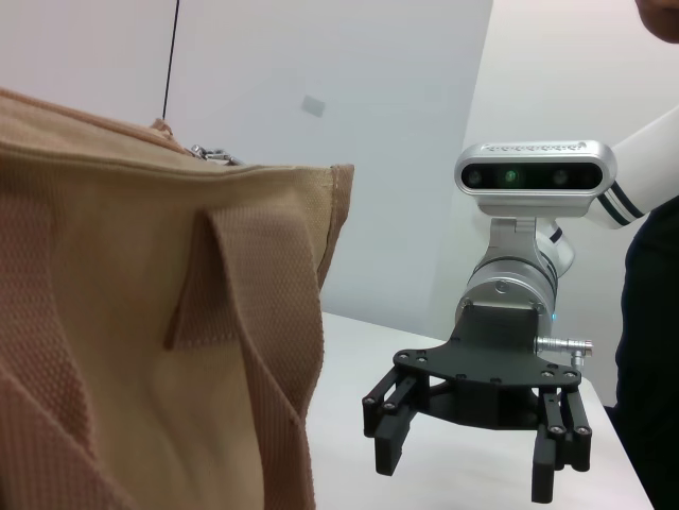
**Tell me how far into the scene pixel x=207, y=33 sits, measured from the camera. Round it. Reply in plain English.**
Pixel x=207, y=33 sits 82 cm from the camera.

**Tell me how far into the scene pixel x=428, y=245 sits, measured from the camera. Round it. Reply in plain English.**
Pixel x=428, y=245 sits 91 cm from the camera.

**Tell me how far into the scene pixel x=345, y=449 sits, measured from the camera. Round it. Reply in plain English.**
Pixel x=345, y=449 sits 53 cm from the camera.

**Tell me how far into the scene pixel x=593, y=66 sits, measured from the camera. Round it. Reply in plain English.**
Pixel x=593, y=66 sits 124 cm from the camera.

